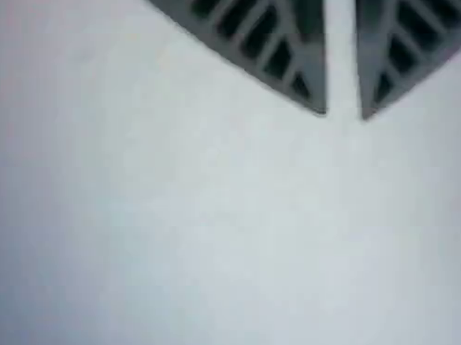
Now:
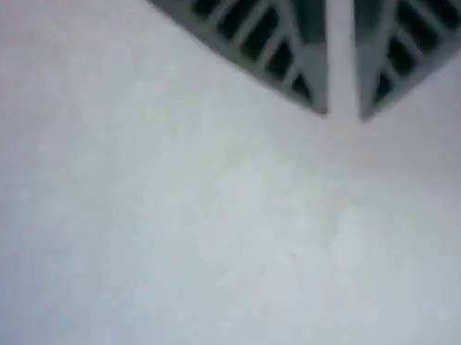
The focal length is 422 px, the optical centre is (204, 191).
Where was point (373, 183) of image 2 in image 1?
[288, 236]
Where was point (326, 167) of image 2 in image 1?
[262, 227]
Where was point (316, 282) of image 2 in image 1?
[255, 292]
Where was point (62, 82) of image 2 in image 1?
[114, 174]
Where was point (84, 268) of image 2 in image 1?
[123, 281]
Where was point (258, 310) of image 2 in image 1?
[222, 307]
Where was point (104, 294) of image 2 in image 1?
[134, 297]
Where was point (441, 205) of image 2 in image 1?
[325, 250]
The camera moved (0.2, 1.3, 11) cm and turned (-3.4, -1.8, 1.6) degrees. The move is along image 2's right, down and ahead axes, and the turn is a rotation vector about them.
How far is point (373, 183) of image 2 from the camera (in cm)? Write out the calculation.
Match in image 1: (288, 236)
Lens distortion: small
Without the rotation = (288, 236) rotated by (3.4, 1.8, -1.6) degrees = (302, 208)
Shift in x = 302 - 373 = -71 px
Pixels from centre = 302 - 204 = 98 px
Depth = (focal length · move right - pixels from centre · move ahead) / shift = (422 · 0.2 - 98 · 11) / (-71) = (84.4 - 1078) / (-71) = -993.6 / (-71) = 14.0 cm
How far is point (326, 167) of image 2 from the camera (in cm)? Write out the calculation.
Match in image 1: (262, 227)
Lens distortion: small
Without the rotation = (262, 227) rotated by (3.4, 1.8, -1.6) degrees = (276, 200)
Shift in x = 276 - 326 = -50 px
Pixels from centre = 276 - 204 = 72 px
Depth = (focal length · move right - pixels from centre · move ahead) / shift = (422 · 0.2 - 72 · 11) / (-50) = (84.4 - 792) / (-50) = -707.6 / (-50) = 14.2 cm
